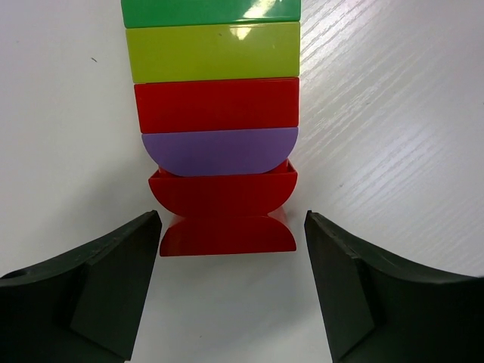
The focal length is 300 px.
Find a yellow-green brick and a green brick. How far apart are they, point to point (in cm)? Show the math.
Yellow-green brick: at (225, 51), depth ≈ 10.8 cm
Green brick: at (140, 13), depth ≈ 10.4 cm
Difference in the image plane ≈ 3.2 cm
Depth difference = 10.8 - 10.4 = 0.4 cm
Distance = sqrt(difference in the image plane^2 + depth difference^2) = sqrt(3.2^2 + 0.4^2) = 3.2 cm
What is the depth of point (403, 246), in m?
0.170
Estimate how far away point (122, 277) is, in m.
0.105
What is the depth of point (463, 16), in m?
0.143
